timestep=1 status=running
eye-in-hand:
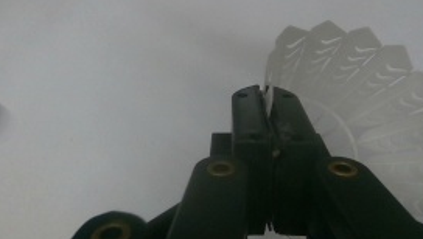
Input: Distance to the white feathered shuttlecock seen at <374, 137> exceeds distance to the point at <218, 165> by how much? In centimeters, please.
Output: The camera's distance to the white feathered shuttlecock seen at <374, 137> is greater than its distance to the point at <218, 165> by 8.1 cm.
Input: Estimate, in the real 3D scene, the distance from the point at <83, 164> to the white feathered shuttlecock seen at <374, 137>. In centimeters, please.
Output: distance from the point at <83, 164> to the white feathered shuttlecock seen at <374, 137> is roughly 14.8 cm
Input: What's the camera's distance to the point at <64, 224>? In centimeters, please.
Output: The estimated depth of the point at <64, 224> from the camera is 17.4 cm.
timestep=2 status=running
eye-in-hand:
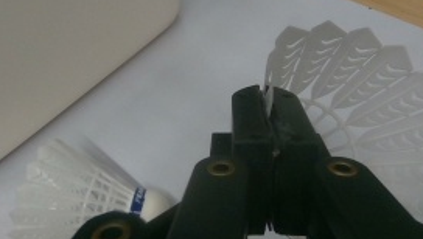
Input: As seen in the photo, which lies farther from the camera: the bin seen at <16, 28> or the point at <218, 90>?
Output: Of the bin seen at <16, 28> and the point at <218, 90>, the one farther from the camera is the point at <218, 90>.
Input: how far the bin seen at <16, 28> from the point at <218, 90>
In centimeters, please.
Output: Taking depth into account, the bin seen at <16, 28> and the point at <218, 90> are 14.4 cm apart.
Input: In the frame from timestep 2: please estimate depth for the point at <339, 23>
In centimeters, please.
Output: Looking through the camera, the point at <339, 23> is about 30.2 cm away.
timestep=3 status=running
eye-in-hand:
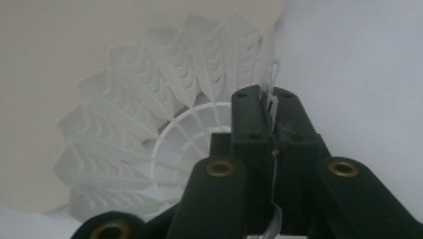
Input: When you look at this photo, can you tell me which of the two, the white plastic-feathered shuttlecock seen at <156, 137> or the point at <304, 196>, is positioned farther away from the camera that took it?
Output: For the white plastic-feathered shuttlecock seen at <156, 137> versus the point at <304, 196>, the deeper object is the white plastic-feathered shuttlecock seen at <156, 137>.
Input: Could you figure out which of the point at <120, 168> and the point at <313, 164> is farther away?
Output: Between the point at <120, 168> and the point at <313, 164>, the one lying at greater depth is the point at <120, 168>.
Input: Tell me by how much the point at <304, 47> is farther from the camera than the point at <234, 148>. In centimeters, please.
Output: The front-to-back separation from the point at <234, 148> back to the point at <304, 47> is 18.0 cm.
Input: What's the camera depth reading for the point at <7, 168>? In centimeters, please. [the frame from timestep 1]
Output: The picture puts the point at <7, 168> at a depth of 18.7 cm.
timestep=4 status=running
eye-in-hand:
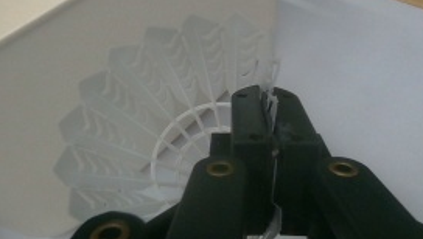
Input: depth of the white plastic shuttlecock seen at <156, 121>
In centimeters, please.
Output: Looking through the camera, the white plastic shuttlecock seen at <156, 121> is about 18.8 cm away.
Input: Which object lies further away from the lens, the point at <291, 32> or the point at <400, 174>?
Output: Out of the point at <291, 32> and the point at <400, 174>, the one further from the camera is the point at <291, 32>.
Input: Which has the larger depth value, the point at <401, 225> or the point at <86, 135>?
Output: Comparing the point at <401, 225> with the point at <86, 135>, the object at greater depth is the point at <86, 135>.
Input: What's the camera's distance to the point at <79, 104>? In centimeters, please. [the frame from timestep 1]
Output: The camera is separated from the point at <79, 104> by 19.7 cm.
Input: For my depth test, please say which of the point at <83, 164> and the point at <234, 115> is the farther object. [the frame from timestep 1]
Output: Looking at the point at <83, 164> and the point at <234, 115>, the one further back is the point at <83, 164>.
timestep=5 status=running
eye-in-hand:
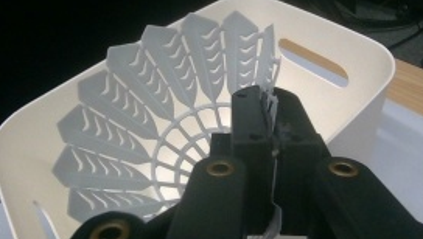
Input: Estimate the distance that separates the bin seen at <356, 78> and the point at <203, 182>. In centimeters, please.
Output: A string stretched from the bin seen at <356, 78> to the point at <203, 182> would measure 24.0 cm.
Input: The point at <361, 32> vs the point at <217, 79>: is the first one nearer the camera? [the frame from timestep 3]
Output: No.
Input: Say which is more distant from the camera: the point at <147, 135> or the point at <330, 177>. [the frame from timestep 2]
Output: Of the point at <147, 135> and the point at <330, 177>, the more remote from the camera is the point at <147, 135>.
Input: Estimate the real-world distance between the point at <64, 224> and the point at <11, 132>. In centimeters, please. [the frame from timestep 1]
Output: A straight line from the point at <64, 224> to the point at <11, 132> would be 6.2 cm long.
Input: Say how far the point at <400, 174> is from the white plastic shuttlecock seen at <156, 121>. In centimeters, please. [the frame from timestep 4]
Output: In the real scene, the point at <400, 174> and the white plastic shuttlecock seen at <156, 121> are separated by 16.0 cm, point to point.
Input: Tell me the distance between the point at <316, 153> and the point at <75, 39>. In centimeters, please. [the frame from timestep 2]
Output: Measured in 3D, the distance from the point at <316, 153> to the point at <75, 39> is 20.6 cm.
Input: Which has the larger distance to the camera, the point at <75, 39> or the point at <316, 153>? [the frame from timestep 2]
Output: Of the point at <75, 39> and the point at <316, 153>, the more remote from the camera is the point at <75, 39>.
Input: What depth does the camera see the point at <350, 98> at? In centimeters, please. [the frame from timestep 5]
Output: As far as I can tell, the point at <350, 98> is 28.8 cm from the camera.
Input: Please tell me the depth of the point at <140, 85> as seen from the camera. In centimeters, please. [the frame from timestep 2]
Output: The estimated depth of the point at <140, 85> from the camera is 28.3 cm.
